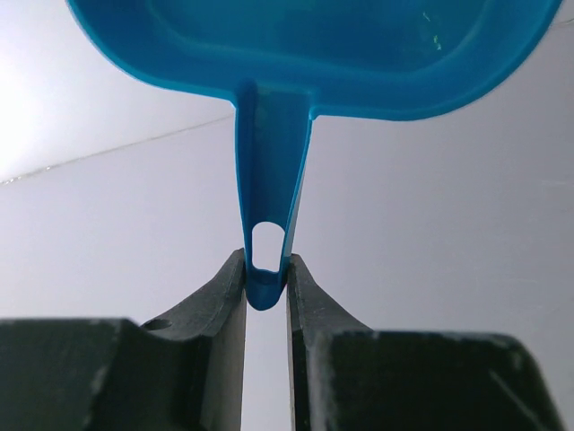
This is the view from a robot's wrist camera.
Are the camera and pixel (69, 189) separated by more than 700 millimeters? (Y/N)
N
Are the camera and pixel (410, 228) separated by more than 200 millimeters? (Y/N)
Y
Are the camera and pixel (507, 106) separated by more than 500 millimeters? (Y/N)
N
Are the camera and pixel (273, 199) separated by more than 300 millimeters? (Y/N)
N
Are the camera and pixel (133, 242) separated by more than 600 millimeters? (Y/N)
N
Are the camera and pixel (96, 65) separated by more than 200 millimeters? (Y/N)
Y
